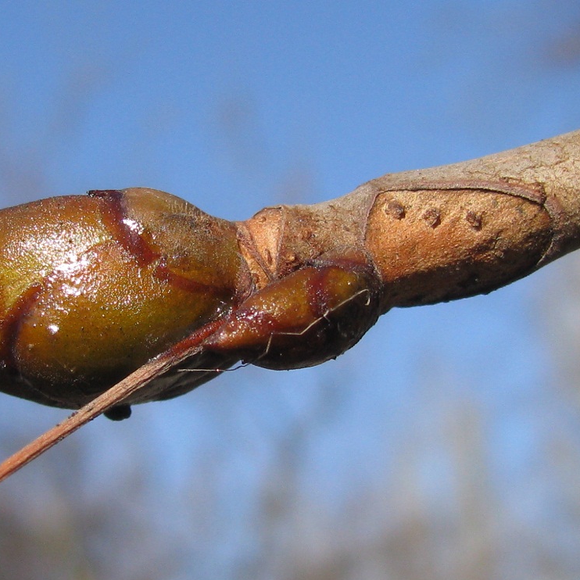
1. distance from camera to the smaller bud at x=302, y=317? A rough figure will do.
7 cm
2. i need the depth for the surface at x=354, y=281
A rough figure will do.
8 cm
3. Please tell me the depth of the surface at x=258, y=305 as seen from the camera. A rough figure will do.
7 cm
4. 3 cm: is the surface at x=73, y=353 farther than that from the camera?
Yes
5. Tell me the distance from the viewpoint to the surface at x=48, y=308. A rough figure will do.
7 cm
